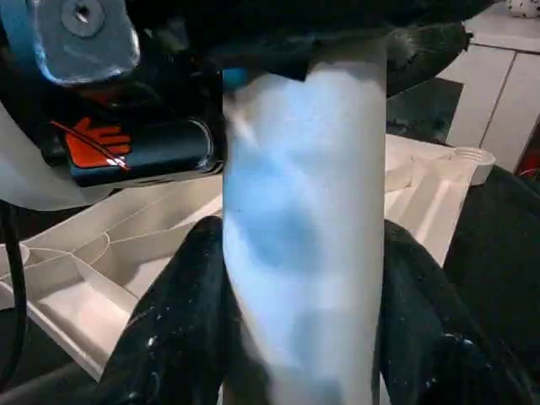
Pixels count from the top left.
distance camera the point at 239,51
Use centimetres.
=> About 6.8 cm
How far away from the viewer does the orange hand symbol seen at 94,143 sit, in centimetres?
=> About 7.6 cm
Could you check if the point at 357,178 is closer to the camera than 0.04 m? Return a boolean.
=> False
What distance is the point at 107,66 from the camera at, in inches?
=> About 2.4 in
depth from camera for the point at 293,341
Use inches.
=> About 3.1 in
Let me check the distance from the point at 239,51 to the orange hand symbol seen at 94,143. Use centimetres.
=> About 3.9 cm
